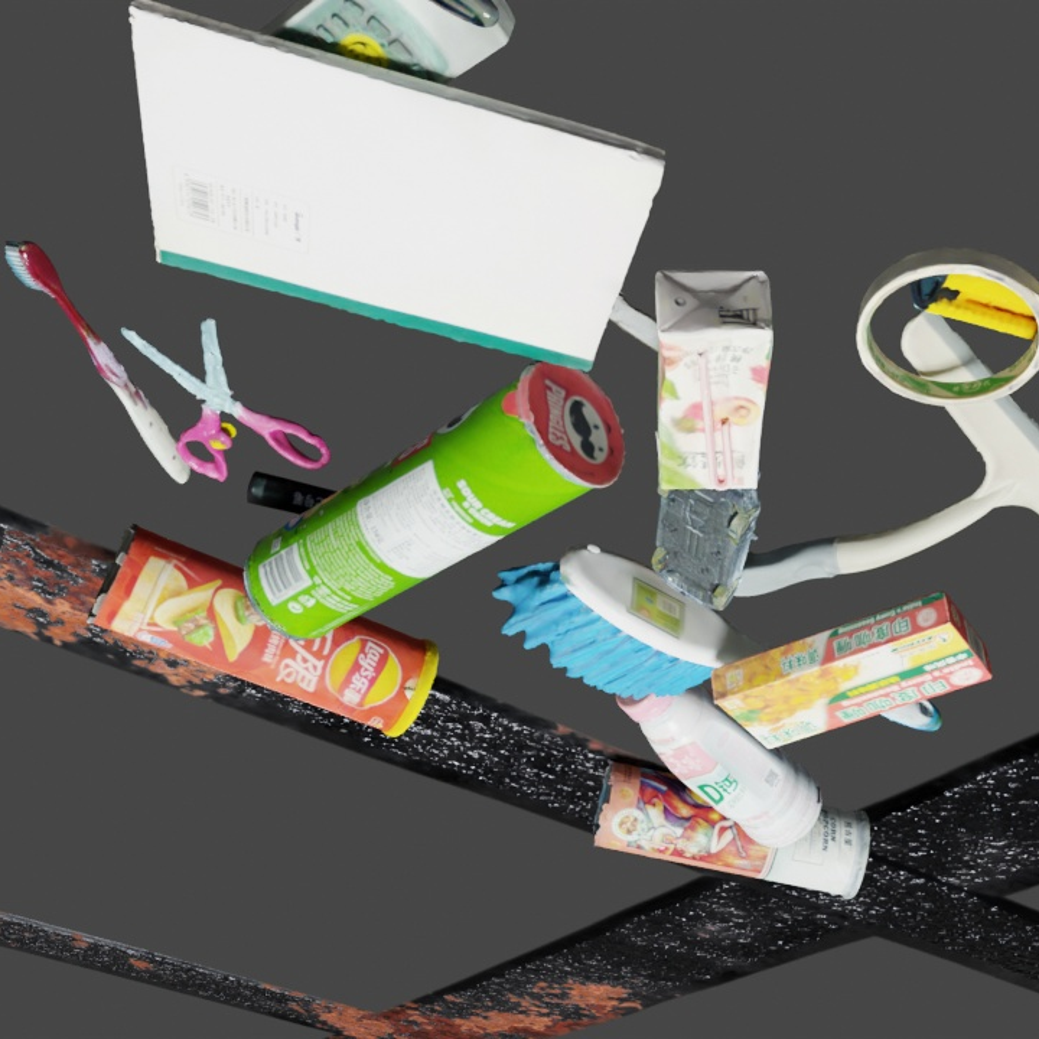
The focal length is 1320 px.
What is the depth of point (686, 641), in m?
0.836
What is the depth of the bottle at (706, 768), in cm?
96.0
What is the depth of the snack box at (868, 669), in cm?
81.6
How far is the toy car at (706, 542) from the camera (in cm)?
74.5
